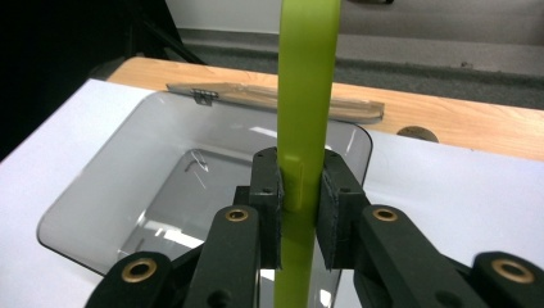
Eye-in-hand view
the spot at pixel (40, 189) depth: 37 cm
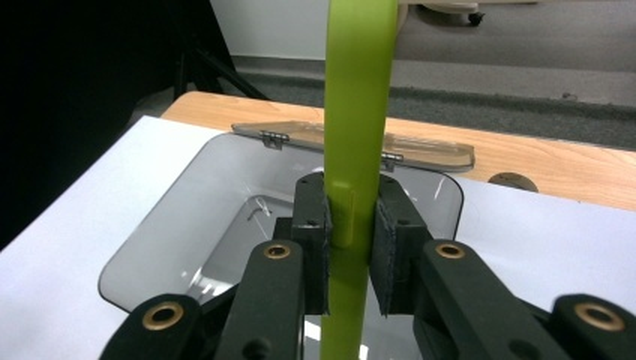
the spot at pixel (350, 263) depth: 9 cm
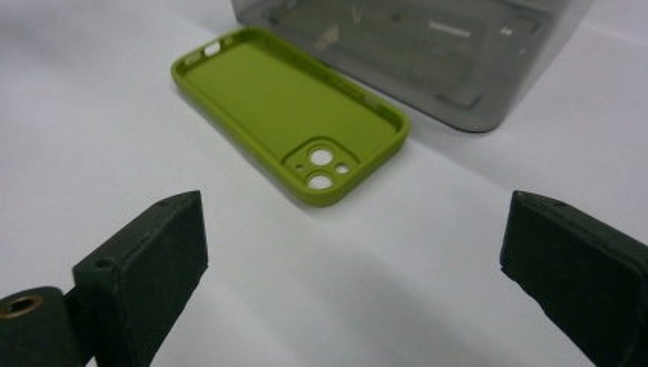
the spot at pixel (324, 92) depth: 21 cm
